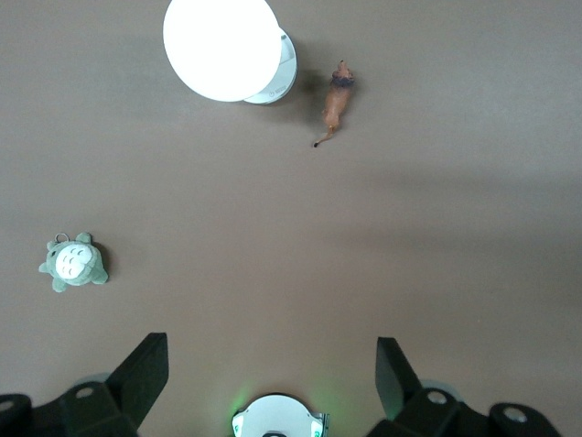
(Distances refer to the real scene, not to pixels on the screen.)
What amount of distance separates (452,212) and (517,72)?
238 millimetres

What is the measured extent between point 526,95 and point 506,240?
24.2cm

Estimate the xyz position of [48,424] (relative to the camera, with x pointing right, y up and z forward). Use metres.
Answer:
(-0.068, -0.058, 0.099)

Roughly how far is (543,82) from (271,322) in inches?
24.18

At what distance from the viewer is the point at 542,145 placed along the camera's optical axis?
0.58m

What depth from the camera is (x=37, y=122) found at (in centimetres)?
59.9

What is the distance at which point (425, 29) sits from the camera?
0.54 metres

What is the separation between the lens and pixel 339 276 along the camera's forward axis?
649 mm

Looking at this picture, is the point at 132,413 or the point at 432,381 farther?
the point at 432,381

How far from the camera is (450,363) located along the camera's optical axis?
687 mm

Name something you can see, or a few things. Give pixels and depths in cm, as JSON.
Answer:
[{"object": "lion statue", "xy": [335, 102], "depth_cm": 52.1}]

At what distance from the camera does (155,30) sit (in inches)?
21.91

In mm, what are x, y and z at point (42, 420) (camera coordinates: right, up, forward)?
(-70, -57, 100)

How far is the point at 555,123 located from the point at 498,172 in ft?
0.37

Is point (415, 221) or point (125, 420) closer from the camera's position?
point (125, 420)

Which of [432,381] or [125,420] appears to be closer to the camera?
[125,420]

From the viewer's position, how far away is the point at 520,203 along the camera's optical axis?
1.976 ft

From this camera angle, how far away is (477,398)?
70.5 cm
